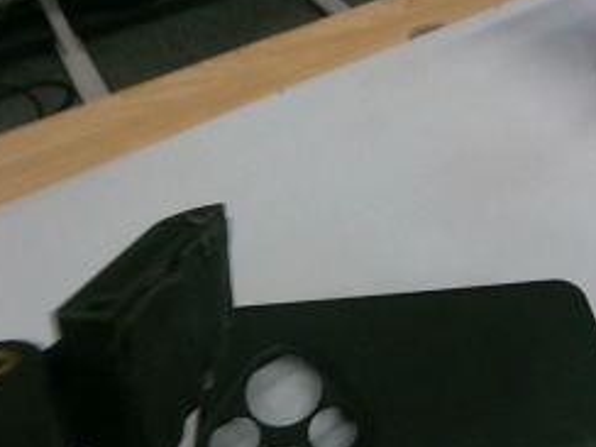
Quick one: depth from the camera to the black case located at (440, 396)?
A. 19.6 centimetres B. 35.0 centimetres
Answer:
A.
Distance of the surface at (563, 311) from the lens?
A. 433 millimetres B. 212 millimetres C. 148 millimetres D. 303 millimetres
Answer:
B.
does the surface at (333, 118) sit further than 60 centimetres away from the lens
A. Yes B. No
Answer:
B.
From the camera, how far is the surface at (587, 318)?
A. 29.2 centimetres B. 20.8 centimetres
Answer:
B.
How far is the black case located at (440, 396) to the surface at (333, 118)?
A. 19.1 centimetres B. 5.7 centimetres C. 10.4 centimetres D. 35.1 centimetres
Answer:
A.
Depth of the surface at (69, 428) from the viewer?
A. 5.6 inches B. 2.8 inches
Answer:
B.
